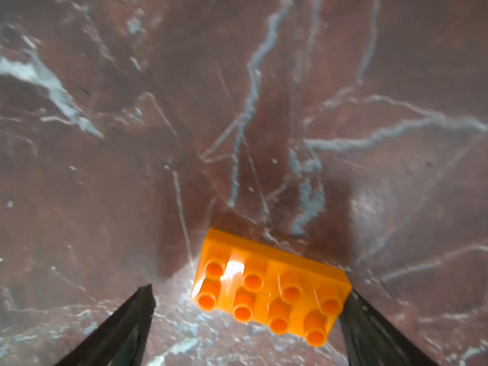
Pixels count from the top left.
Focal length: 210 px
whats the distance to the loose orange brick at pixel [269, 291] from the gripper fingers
roughly 1.6cm
